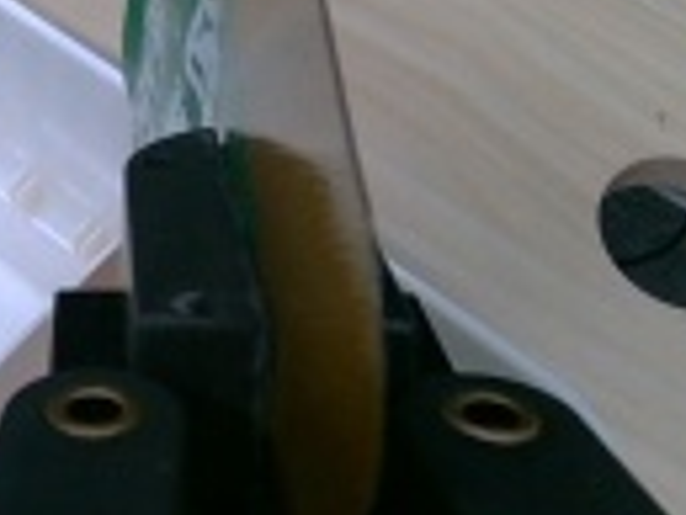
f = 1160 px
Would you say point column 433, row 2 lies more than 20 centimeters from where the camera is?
yes
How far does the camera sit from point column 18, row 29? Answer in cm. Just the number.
26.2
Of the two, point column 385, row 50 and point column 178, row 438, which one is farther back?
point column 385, row 50
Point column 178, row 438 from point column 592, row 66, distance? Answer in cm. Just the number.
33.4
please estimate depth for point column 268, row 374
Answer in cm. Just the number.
8.2
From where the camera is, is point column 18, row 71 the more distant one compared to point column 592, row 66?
no
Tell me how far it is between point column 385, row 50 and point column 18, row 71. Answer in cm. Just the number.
13.6
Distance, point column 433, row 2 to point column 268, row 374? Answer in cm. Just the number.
32.1
